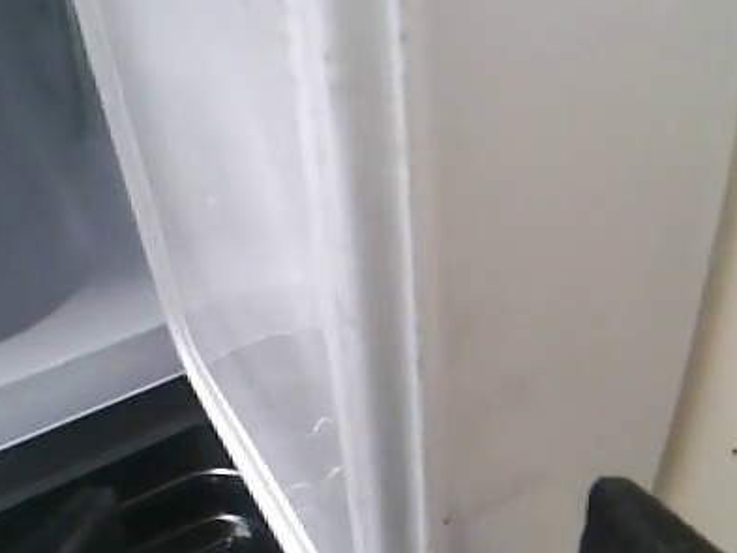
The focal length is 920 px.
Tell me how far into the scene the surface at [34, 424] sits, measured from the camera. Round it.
The surface at [34, 424] sits about 26 centimetres away.
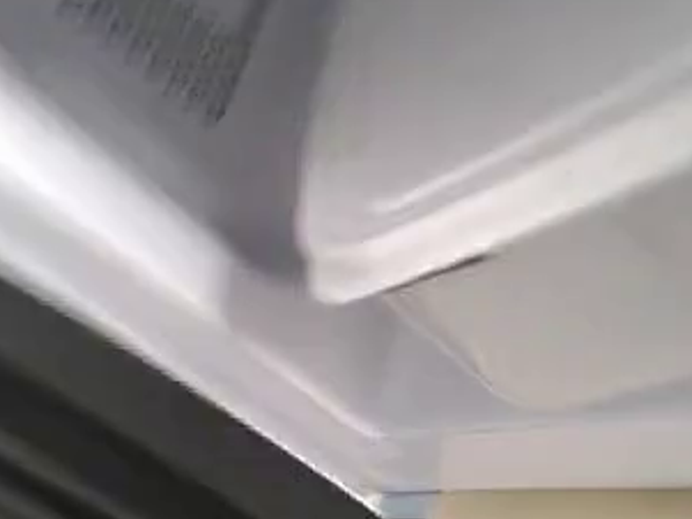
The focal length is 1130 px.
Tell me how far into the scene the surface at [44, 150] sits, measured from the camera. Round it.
The surface at [44, 150] sits about 26 centimetres away.
